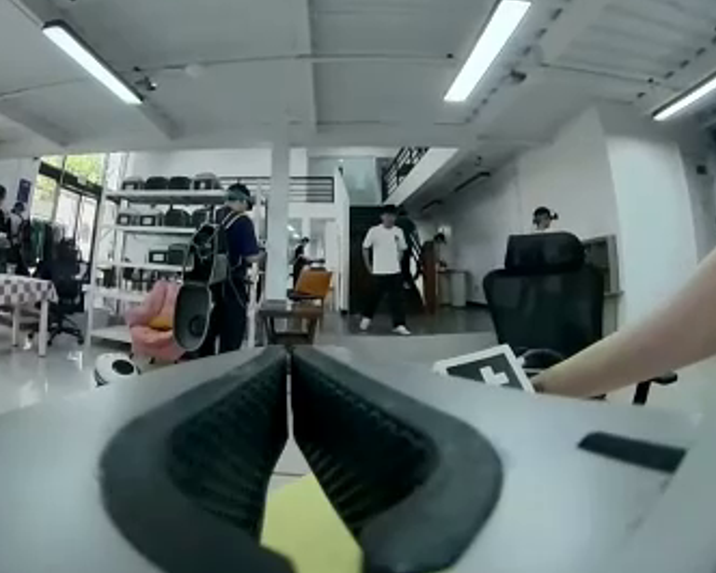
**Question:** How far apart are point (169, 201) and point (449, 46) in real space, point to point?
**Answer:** Approximately 3.32 m

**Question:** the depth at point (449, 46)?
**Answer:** Approximately 2.24 m

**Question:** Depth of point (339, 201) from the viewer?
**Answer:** Approximately 4.97 m

